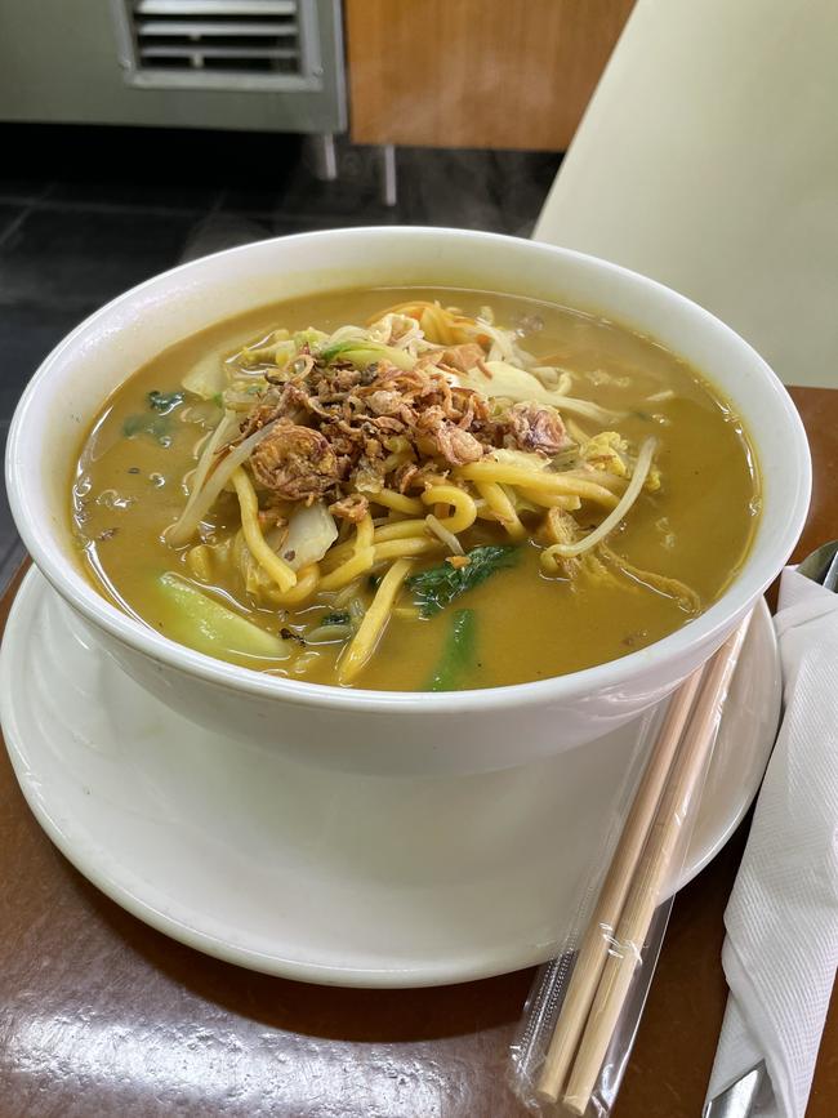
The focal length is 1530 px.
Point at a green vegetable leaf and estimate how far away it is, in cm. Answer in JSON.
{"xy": [213, 624], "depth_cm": 39.2}
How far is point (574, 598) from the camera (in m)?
0.40
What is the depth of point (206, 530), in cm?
42.4
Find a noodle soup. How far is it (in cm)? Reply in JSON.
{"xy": [413, 490], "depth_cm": 42.2}
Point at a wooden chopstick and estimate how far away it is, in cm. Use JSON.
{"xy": [614, 892], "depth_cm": 35.4}
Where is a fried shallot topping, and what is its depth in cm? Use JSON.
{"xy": [383, 428], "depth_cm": 42.2}
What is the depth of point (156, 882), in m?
0.36
